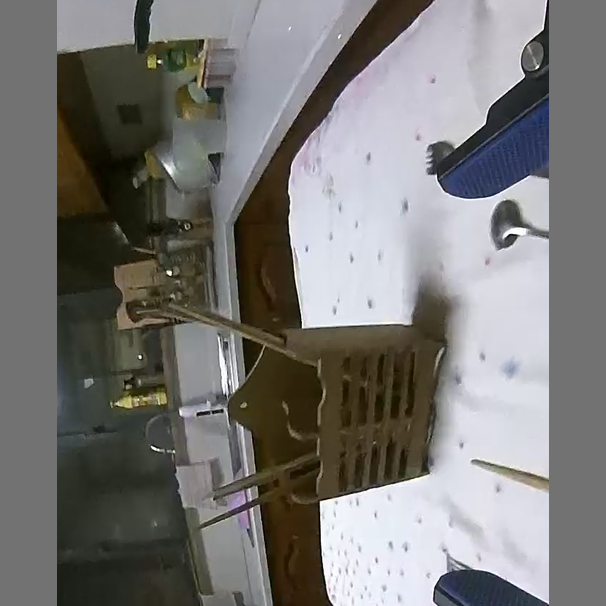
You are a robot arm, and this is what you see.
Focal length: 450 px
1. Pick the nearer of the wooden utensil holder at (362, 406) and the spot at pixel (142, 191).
wooden utensil holder at (362, 406)
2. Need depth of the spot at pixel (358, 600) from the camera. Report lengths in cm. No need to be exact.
59
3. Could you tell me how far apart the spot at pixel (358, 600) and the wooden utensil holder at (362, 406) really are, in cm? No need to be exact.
44
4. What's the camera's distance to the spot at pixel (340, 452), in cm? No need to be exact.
37
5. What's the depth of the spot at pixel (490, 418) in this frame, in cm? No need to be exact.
31
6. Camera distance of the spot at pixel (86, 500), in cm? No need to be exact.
192
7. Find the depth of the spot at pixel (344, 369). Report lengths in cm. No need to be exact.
36
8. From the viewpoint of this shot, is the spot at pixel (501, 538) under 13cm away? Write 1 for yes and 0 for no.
0
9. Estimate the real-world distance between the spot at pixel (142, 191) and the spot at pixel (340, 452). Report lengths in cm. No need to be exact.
195
